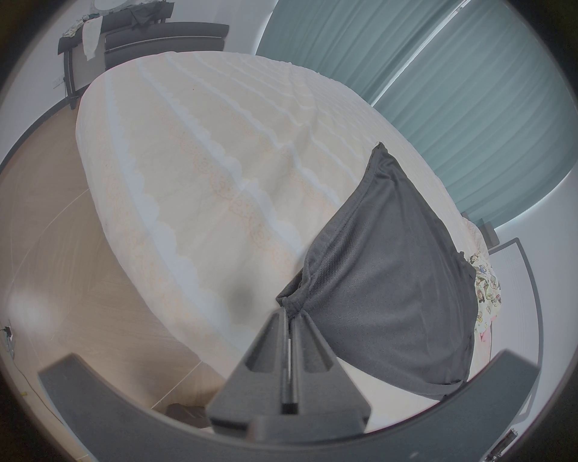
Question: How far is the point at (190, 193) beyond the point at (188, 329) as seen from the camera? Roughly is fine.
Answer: Close to 3 centimetres.

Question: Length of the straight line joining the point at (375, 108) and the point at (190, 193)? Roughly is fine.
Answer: They're about 172 centimetres apart.

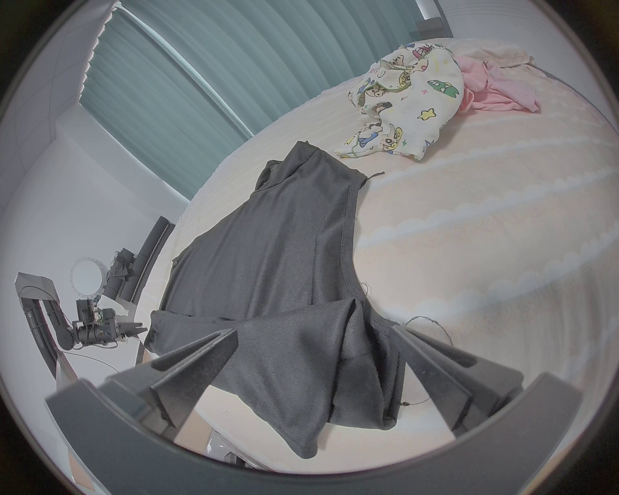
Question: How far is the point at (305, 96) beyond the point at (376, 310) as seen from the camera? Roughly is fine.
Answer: Close to 96 centimetres.

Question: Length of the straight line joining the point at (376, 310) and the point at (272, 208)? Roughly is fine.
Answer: They're about 23 centimetres apart.

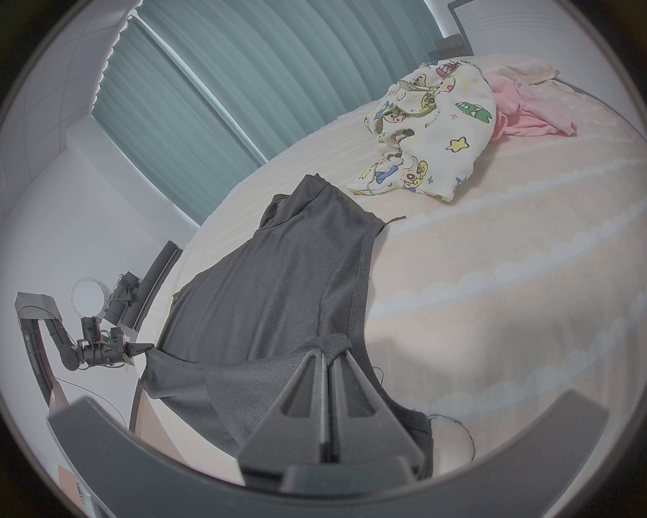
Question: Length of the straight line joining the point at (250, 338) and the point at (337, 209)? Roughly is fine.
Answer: They're about 19 centimetres apart.

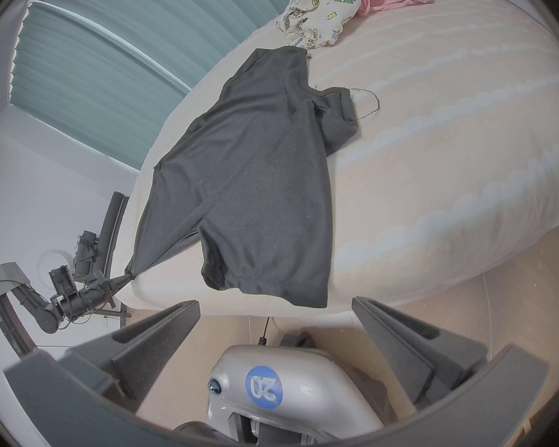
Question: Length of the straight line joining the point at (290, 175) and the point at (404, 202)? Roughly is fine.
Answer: They're about 10 centimetres apart.

